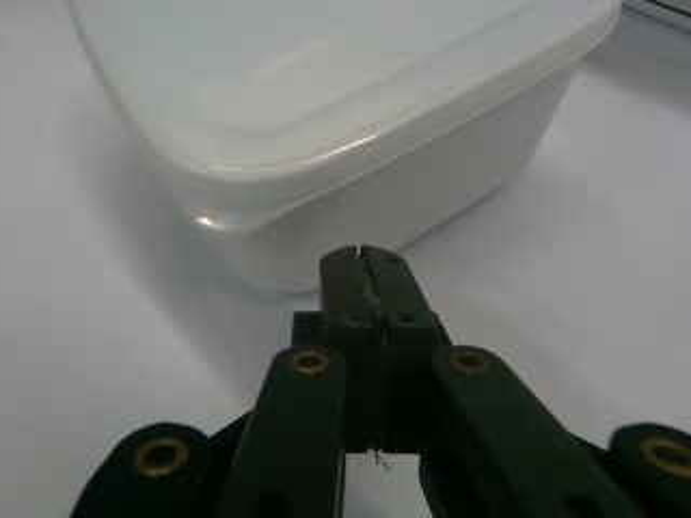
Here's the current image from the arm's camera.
<question>Give the range difference of pixel (109, 378) relative to the box wall at (381, 203).</question>
<answer>approximately 26 millimeters</answer>
<question>How do pixel (65, 26) and pixel (553, 288) compare, which is closer to the camera?</question>
<answer>pixel (553, 288)</answer>
<question>Which is closest to the camera between pixel (577, 169) and pixel (666, 46)?</question>
<answer>pixel (577, 169)</answer>
<question>What's the distance from my viewpoint to pixel (61, 318)?</question>
<answer>approximately 149 millimeters</answer>
<question>Need depth of pixel (35, 210) from the camera.</question>
<answer>approximately 170 millimeters</answer>
